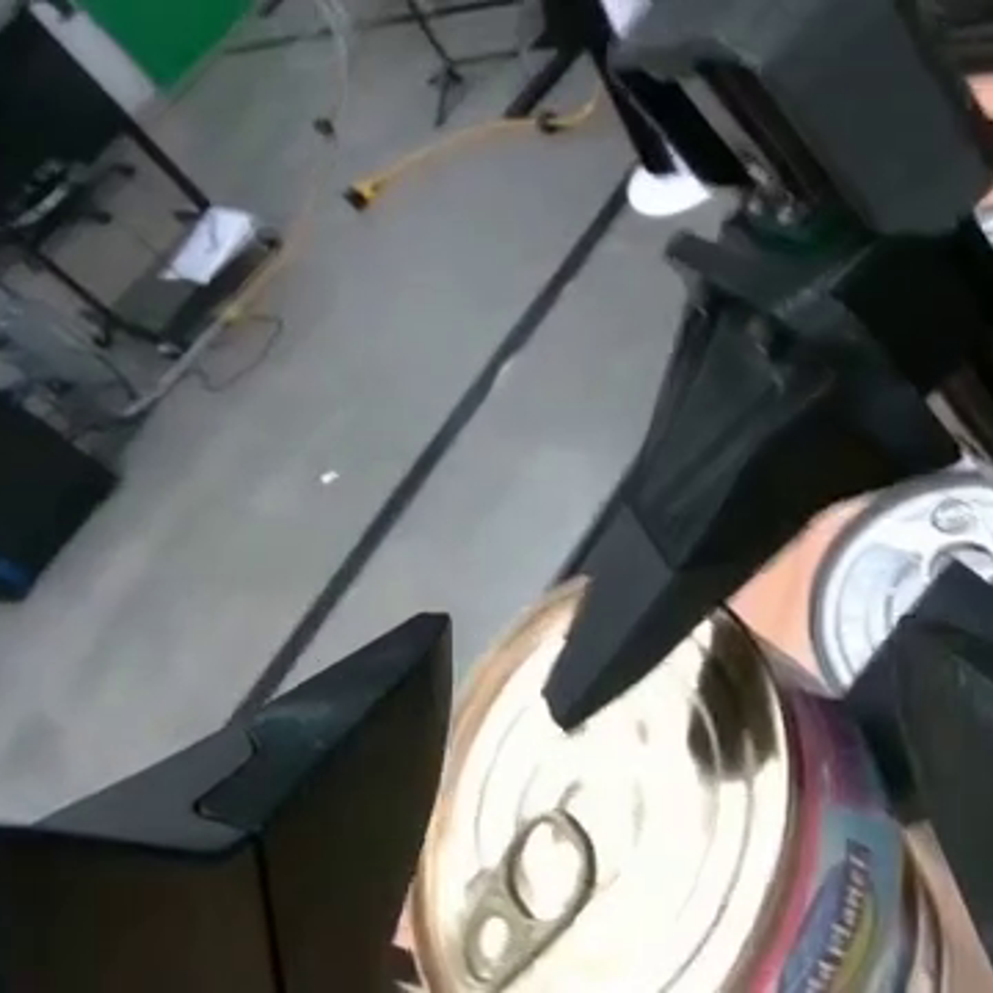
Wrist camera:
**Question:** What translation, sideways and vertical only, points the jaws at the gold lid at column 613, row 801? Reply in plain English.
**Answer:** You'd go 0.7 cm to the left and 4.7 cm down.

**Question:** The gold lid at column 613, row 801 is how far from the camera? Reply in plain English.
**Answer:** 15.7 cm or so.

